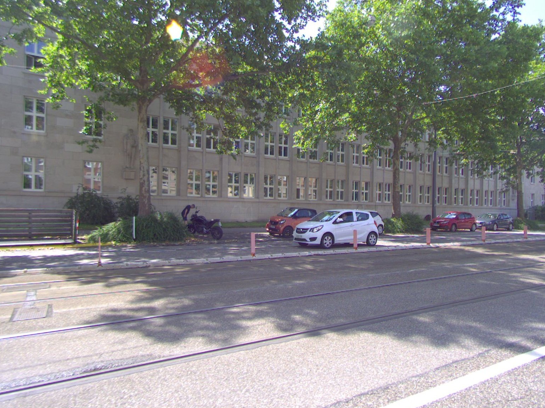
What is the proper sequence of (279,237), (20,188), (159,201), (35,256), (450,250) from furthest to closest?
(159,201)
(20,188)
(279,237)
(450,250)
(35,256)

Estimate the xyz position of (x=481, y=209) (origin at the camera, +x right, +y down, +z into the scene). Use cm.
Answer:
(2720, 72, 4624)

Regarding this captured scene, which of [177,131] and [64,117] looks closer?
[64,117]

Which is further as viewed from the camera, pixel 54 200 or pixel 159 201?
pixel 159 201

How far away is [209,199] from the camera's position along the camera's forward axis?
26.8 metres

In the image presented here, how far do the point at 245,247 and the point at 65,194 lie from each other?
15365 millimetres

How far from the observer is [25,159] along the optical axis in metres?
21.0

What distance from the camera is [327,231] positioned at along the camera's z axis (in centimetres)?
1322

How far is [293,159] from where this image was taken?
30845mm

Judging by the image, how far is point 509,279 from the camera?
7.68m

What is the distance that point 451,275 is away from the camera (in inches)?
318

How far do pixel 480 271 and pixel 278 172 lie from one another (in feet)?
74.9

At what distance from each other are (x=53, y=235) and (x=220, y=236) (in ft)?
23.1

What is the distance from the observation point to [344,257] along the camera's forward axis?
34.6 ft

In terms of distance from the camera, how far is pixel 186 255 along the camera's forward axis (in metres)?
10.8

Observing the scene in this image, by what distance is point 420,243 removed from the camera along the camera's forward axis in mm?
14168

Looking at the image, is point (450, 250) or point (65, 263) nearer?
point (65, 263)

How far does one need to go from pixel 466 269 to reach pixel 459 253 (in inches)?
125

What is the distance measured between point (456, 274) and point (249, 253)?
17.3 ft

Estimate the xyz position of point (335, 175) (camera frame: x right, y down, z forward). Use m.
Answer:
(6.05, -2.62, 33.77)

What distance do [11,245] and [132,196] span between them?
39.2 feet

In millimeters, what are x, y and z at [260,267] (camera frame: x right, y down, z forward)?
(-307, 1491, 8504)

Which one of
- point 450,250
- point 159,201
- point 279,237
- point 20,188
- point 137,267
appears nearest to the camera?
point 137,267
